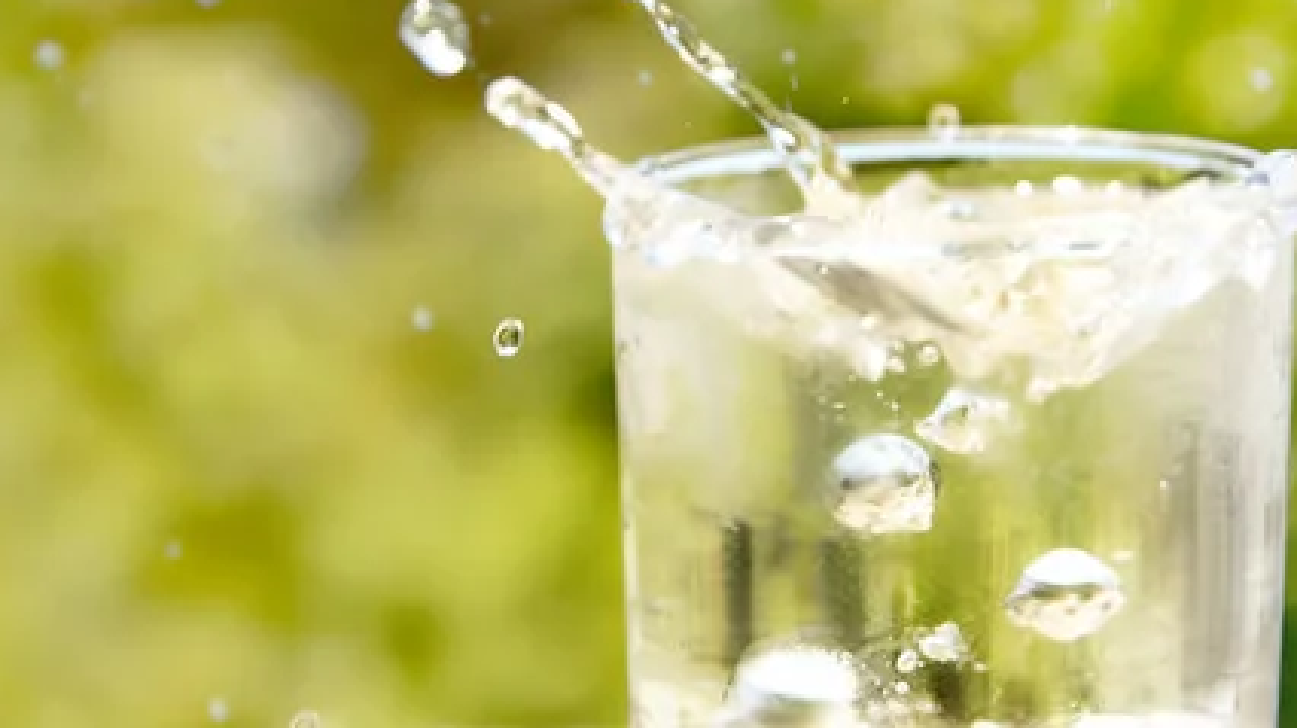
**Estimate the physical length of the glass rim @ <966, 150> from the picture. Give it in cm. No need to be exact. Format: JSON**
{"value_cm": 6}

